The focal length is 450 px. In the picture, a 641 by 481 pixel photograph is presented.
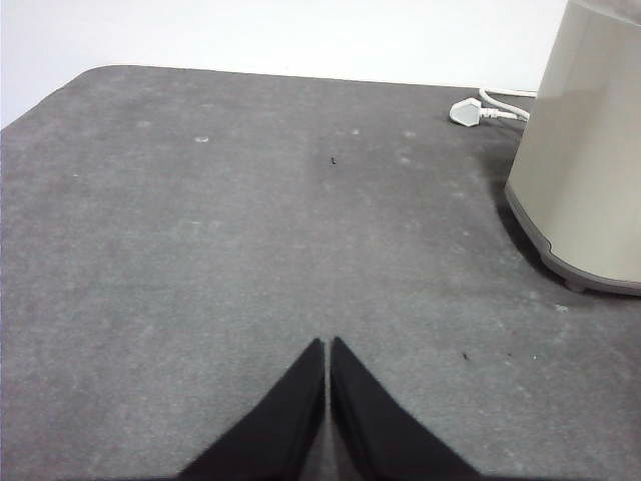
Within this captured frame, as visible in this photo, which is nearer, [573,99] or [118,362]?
[118,362]

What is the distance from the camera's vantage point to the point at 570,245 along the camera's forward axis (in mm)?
310

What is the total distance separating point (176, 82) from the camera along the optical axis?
642mm

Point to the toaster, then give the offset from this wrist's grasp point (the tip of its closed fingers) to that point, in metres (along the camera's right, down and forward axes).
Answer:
[586, 161], offset (0.161, -0.079, 0.164)

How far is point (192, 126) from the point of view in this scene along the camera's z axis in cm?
52.1

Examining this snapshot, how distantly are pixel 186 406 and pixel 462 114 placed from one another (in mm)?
491

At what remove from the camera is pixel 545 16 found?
2.191ft

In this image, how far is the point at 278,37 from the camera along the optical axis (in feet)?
2.213

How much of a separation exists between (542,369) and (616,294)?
0.106 m

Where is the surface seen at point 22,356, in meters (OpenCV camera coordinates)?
(-0.168, 0.064, 0.252)

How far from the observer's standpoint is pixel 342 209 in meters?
0.398

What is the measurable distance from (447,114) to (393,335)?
1.369 ft

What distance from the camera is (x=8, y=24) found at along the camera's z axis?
645 mm

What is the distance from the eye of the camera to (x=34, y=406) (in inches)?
8.98

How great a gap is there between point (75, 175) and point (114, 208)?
0.240 ft

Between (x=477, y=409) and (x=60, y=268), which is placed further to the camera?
(x=60, y=268)

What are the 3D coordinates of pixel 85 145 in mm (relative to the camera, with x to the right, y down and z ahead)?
(-246, -97, 465)

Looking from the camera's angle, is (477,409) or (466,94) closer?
(477,409)
